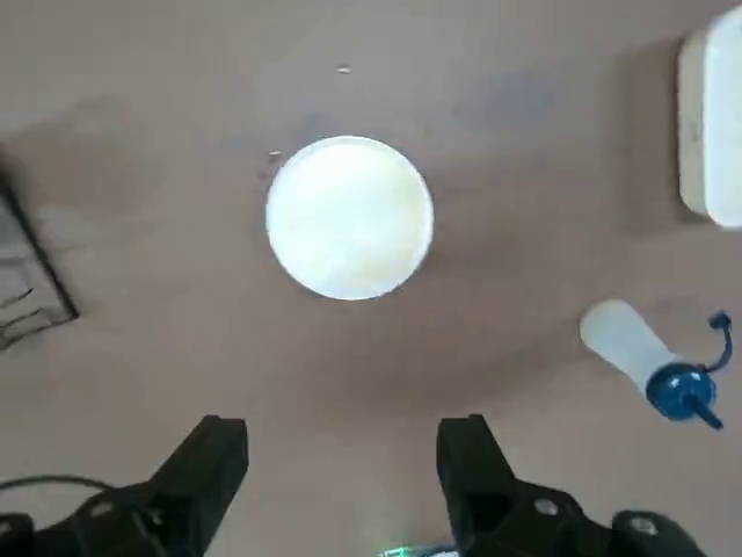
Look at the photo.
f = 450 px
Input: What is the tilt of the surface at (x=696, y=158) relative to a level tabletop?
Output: approx. 84 deg
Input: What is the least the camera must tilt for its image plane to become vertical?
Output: approx. 71 deg
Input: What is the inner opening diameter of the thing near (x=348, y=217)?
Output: approx. 17cm
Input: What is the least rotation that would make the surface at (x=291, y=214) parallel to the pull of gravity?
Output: approx. 72 deg
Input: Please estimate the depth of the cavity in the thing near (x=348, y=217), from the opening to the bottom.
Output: approx. 2cm
